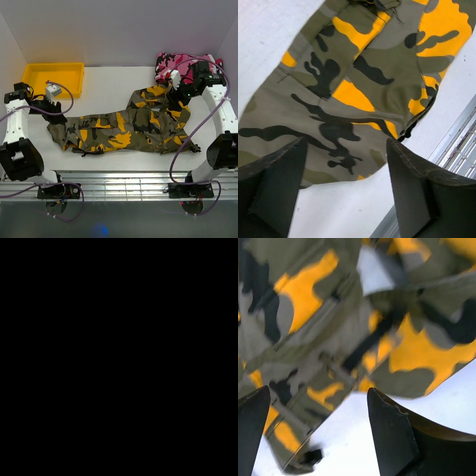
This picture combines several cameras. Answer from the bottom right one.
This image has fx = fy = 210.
1. What's the spacing between the jaw tips and the trousers near (316,302) in centimeters?
14.4
